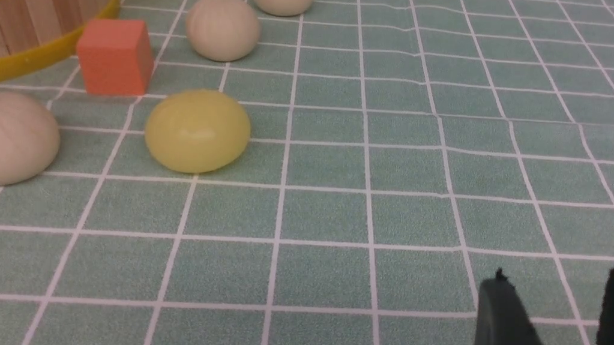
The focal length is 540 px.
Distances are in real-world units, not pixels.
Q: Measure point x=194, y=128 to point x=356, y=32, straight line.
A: 0.204 m.
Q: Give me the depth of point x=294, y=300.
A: 0.253 m.
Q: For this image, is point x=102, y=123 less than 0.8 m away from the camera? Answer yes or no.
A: Yes.
